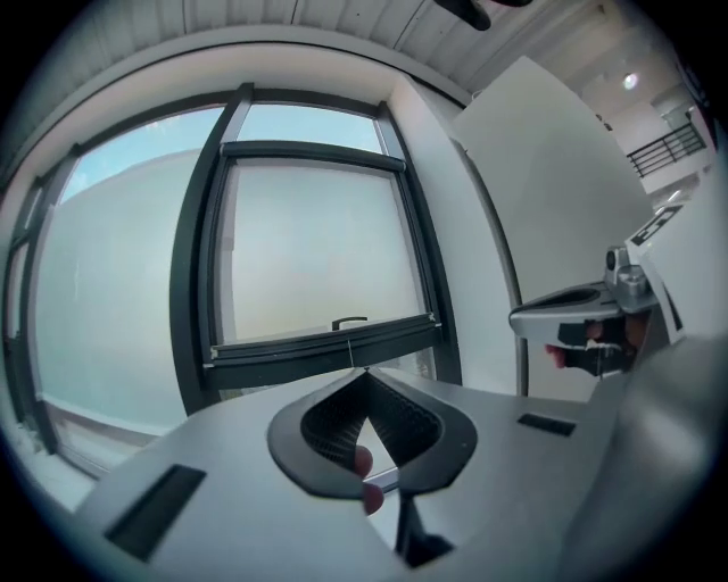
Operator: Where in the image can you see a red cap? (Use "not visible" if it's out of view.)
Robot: not visible
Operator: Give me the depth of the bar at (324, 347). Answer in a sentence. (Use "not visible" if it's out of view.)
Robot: The bar at (324, 347) appears at a camera distance of 20.3 inches.
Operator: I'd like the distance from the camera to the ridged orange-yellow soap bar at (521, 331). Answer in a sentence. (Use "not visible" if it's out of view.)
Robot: not visible
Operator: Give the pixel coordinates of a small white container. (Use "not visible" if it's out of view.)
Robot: not visible
